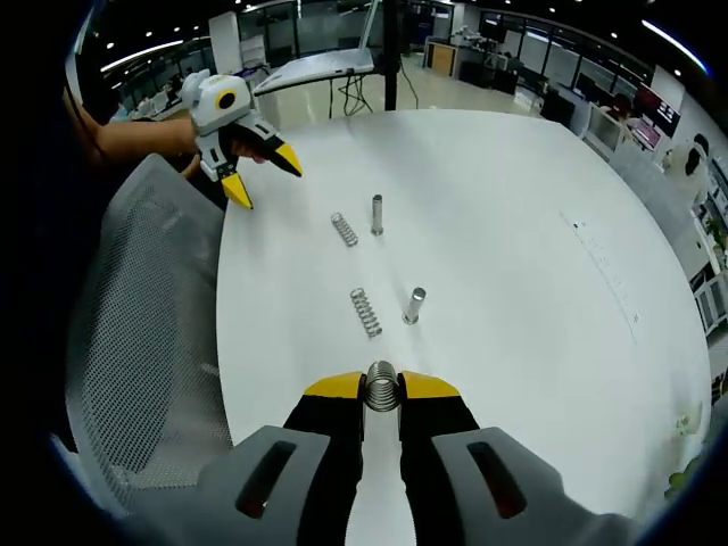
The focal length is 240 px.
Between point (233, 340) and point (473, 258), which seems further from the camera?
point (473, 258)

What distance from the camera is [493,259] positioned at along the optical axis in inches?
11.19

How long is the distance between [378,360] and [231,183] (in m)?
0.244

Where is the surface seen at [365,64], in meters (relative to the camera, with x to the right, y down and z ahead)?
(-0.015, -0.413, 0.355)

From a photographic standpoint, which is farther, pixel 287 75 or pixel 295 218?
pixel 287 75

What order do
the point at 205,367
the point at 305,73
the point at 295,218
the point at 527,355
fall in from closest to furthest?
the point at 527,355
the point at 205,367
the point at 295,218
the point at 305,73

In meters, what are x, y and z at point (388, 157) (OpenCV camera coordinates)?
(0.028, -0.206, 0.412)

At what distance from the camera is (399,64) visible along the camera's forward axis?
0.493m

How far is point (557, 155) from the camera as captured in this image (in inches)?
18.71

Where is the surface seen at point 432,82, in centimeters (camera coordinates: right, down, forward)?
(102.7, -321.1, 313.7)

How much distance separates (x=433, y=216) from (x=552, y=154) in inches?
19.72

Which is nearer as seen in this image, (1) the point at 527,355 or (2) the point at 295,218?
(1) the point at 527,355

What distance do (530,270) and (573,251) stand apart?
12.1 centimetres

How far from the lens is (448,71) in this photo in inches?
131.68

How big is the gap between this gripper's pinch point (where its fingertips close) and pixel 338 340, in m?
0.116

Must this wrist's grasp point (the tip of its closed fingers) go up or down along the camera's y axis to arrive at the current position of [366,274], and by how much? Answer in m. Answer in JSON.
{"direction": "up", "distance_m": 0.056}

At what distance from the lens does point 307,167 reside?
40.2 centimetres

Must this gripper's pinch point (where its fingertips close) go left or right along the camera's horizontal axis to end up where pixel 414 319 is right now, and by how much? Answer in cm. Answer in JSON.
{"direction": "right", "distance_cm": 3.8}

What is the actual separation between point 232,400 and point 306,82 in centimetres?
54.3

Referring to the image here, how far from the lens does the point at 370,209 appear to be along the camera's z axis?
13.16 inches

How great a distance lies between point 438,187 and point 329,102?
8.998ft

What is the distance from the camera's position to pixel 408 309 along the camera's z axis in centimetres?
22.6

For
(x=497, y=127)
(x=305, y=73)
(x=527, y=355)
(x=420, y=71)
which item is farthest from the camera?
(x=420, y=71)

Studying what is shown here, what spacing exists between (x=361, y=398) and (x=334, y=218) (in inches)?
10.39

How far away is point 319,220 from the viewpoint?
12.82 inches

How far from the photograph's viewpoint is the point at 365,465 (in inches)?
6.48

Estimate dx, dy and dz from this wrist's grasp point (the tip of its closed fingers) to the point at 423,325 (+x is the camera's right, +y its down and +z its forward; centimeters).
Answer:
(4.8, -0.3, 11.5)
